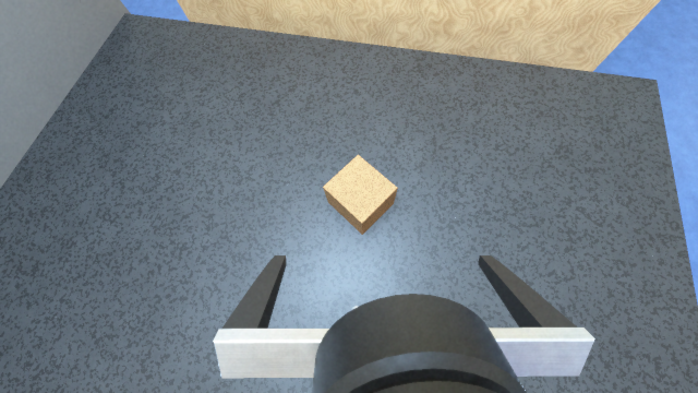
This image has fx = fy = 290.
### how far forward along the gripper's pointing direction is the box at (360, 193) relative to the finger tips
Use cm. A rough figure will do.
About 23 cm.

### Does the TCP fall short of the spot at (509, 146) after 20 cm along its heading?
Yes.

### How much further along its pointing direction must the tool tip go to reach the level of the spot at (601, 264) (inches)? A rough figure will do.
About 8 in.

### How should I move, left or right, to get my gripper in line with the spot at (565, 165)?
Right.

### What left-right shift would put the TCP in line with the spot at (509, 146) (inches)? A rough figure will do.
Right by 10 in.

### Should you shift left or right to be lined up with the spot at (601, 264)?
Right.

